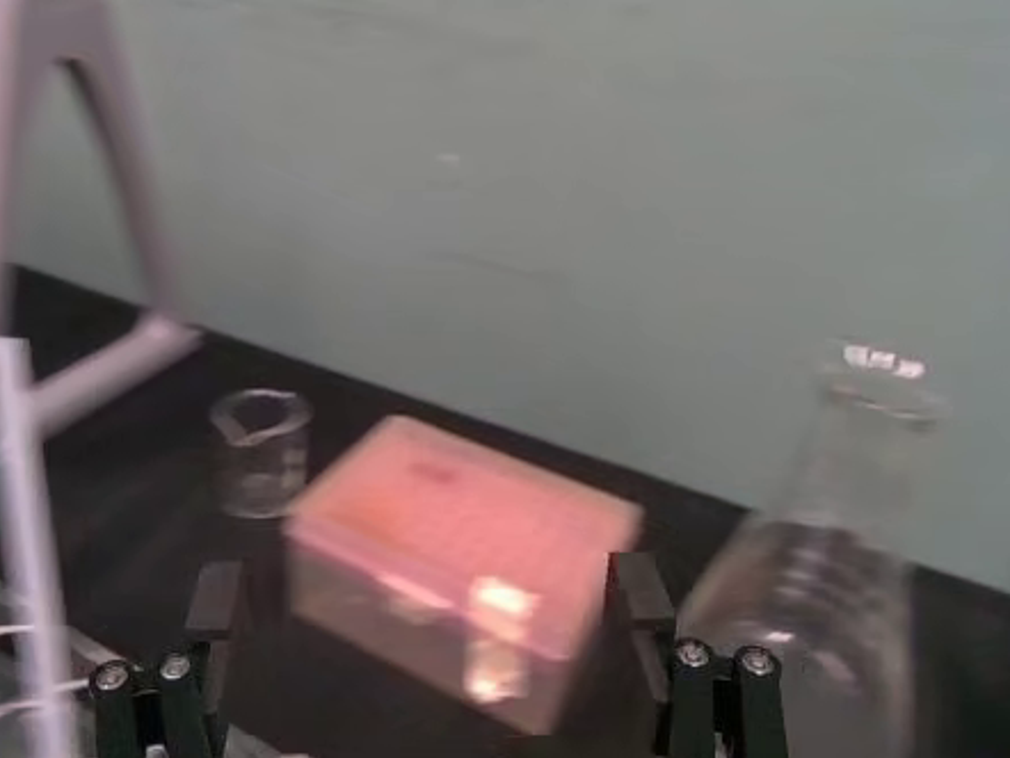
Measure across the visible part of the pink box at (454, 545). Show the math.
Real span: about 9.6 cm
Opposite edges: (402, 665), (495, 452)
Span in the image = sqrt((495 - 402)^2 + (665 - 452)^2) = 232 px
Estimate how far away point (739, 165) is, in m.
0.636
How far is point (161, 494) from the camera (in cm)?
43.9
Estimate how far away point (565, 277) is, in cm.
73.6
